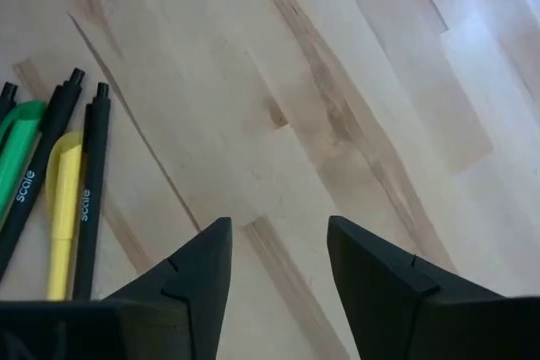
Is the claim 'the black pen at (59, 111) is not on the left side of the photo' correct?
=> no
If this photo were printed on thin paper and viewed from the front, which side would the black pen at (59, 111) be on, left or right?
=> left
